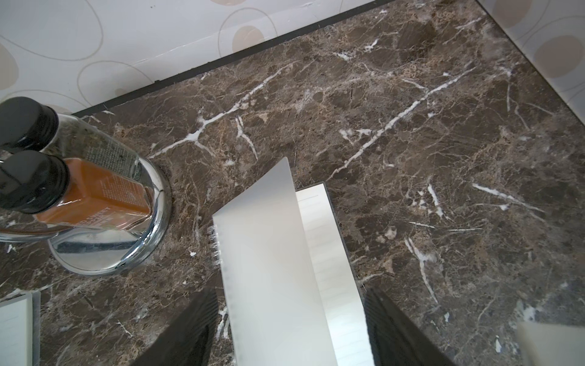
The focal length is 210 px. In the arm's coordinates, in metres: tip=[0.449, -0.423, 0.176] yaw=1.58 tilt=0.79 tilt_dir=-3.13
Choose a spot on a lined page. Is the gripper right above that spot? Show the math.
Lined page: at (328, 253)
Going straight down, the gripper lands at: (291, 272)
Gap right in the image ≈ 0.044 m
Gap up in the image ≈ 0.019 m
Image right, in the arm's axes = (cos(yaw), sin(yaw)) = (cos(1.58), sin(1.58)) = (-0.009, 1.000)
Image up, in the arm's axes = (-sin(yaw), cos(yaw)) = (-1.000, -0.009)
Move = gap right × image right + gap up × image up = 0.044 × (-0.009, 1.000) + 0.019 × (-1.000, -0.009) = (-0.019, 0.044) m
Goal = tip + move = (0.449, -0.423) + (-0.019, 0.044) = (0.430, -0.379) m
Length of the move = √((-0.019)² + 0.044²) = 0.048 m
Lined up (within 0.02 m)? 0.048 ≥ 0.02, so no
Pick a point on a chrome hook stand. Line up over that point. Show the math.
Chrome hook stand: at (127, 253)
Going straight down, the gripper lands at: (291, 272)
Gap right in the image ≈ -0.190 m
Gap up in the image ≈ 0.019 m
Image right, in the arm's axes = (cos(yaw), sin(yaw)) = (cos(1.58), sin(1.58)) = (-0.009, 1.000)
Image up, in the arm's axes = (-sin(yaw), cos(yaw)) = (-1.000, -0.009)
Move = gap right × image right + gap up × image up = -0.190 × (-0.009, 1.000) + 0.019 × (-1.000, -0.009) = (-0.017, -0.190) m
Goal = tip + move = (0.449, -0.423) + (-0.017, -0.190) = (0.432, -0.613) m
Length of the move = √((-0.017)² + (-0.190)²) = 0.191 m
Lined up before moving (within 0.02 m)? 0.191 ≥ 0.02, so no
